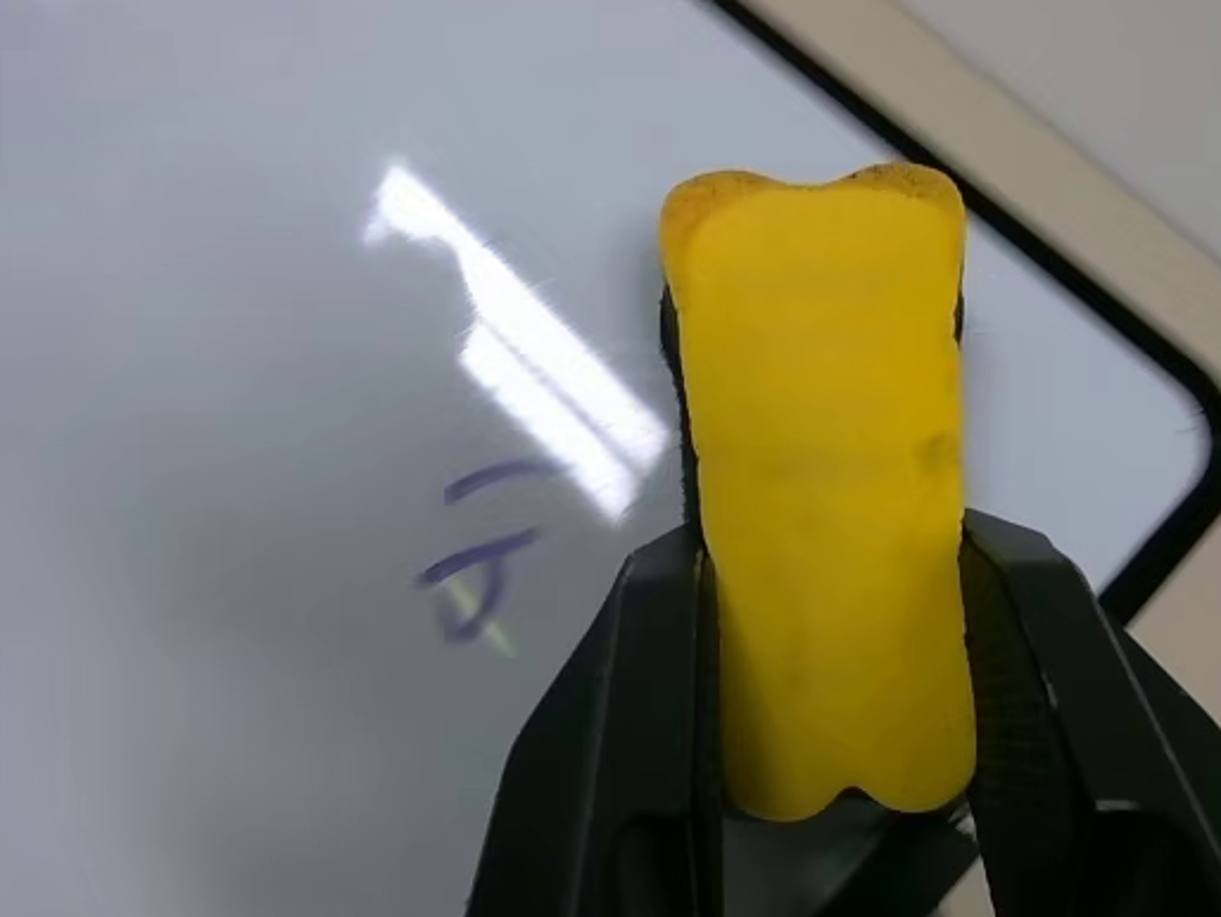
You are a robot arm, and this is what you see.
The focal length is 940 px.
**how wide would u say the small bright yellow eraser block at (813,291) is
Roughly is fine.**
approx. 1 inch

